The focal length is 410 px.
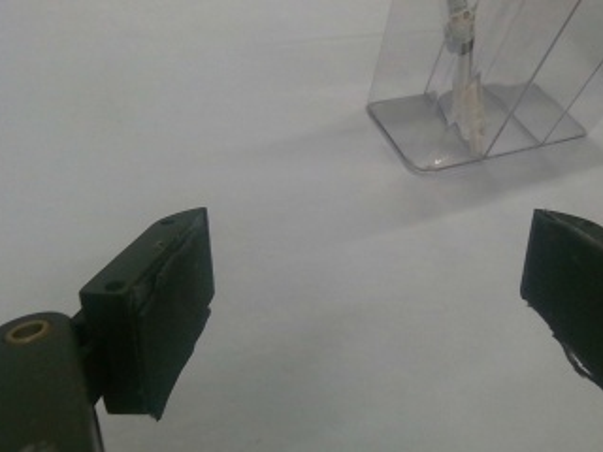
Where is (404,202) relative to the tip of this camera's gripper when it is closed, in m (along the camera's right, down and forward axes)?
(0.031, -0.013, 0.077)

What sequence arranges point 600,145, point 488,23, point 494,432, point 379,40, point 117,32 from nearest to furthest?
point 494,432, point 488,23, point 600,145, point 117,32, point 379,40

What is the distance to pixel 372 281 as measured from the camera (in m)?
0.161

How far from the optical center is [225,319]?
14.7 centimetres

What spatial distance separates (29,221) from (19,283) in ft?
0.094

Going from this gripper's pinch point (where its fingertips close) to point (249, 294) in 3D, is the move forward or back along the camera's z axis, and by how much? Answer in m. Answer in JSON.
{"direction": "forward", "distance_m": 0.043}

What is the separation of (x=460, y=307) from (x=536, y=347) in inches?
1.20

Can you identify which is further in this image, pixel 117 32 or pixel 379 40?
pixel 379 40

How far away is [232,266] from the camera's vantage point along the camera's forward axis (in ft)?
0.525

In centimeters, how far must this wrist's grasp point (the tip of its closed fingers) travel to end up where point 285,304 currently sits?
5.4

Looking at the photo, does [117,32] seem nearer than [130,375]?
No

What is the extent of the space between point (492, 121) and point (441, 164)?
0.031 metres

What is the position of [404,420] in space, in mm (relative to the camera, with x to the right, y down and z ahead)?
(33, 63, 129)

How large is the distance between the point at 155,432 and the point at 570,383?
0.463 feet

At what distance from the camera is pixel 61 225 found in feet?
0.543

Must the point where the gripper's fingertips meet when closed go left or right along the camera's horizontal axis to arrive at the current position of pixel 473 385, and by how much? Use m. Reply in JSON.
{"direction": "right", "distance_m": 0.043}

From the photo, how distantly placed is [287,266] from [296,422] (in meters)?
0.057

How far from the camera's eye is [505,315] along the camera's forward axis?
0.156 meters

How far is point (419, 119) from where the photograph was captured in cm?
21.3

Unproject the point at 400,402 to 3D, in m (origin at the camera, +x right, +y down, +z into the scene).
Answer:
(0.033, 0.058, 0.133)

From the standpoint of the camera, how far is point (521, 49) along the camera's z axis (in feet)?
0.510

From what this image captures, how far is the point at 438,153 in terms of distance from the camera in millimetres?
201

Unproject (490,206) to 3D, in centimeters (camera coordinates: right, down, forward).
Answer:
(9.1, -1.0, 19.2)

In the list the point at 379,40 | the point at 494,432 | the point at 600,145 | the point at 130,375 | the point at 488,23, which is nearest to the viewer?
the point at 130,375

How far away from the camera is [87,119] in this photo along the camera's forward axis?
8.04 inches

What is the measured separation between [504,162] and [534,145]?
0.079 ft

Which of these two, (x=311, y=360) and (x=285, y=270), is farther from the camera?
(x=285, y=270)
